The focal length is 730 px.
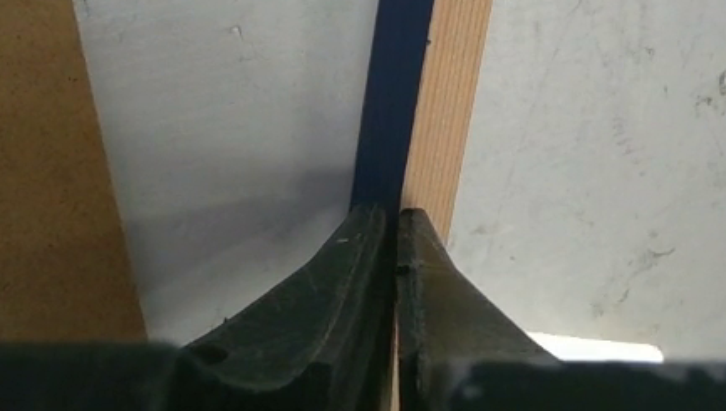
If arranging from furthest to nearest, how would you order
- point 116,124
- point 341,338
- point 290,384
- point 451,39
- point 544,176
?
1. point 544,176
2. point 451,39
3. point 116,124
4. point 341,338
5. point 290,384

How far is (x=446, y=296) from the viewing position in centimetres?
9.6

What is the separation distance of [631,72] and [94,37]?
14.6cm

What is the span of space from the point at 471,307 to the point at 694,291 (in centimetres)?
21.0

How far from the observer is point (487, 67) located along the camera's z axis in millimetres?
172

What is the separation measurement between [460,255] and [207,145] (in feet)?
0.258

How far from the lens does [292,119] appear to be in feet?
0.489

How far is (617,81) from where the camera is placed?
0.655 ft

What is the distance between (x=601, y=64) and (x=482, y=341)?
0.442ft

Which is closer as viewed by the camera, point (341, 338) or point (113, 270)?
point (341, 338)

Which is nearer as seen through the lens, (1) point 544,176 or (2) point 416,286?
(2) point 416,286

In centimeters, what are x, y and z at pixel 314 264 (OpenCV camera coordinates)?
(-0.7, 0.8, 10.9)

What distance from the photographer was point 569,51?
18.5cm

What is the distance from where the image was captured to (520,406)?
3.2 cm

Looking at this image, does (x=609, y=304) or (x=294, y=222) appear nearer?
(x=294, y=222)

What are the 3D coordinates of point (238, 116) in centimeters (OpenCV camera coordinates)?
(-2.4, -1.7, 14.2)

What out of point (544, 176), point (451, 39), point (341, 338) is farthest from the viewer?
point (544, 176)

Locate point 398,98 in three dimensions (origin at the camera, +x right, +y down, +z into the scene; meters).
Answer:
(0.008, -0.024, 0.157)

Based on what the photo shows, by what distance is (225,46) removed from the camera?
136mm

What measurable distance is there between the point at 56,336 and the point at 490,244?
0.353 ft

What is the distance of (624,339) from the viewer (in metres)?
0.253

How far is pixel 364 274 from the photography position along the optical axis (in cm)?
10.7
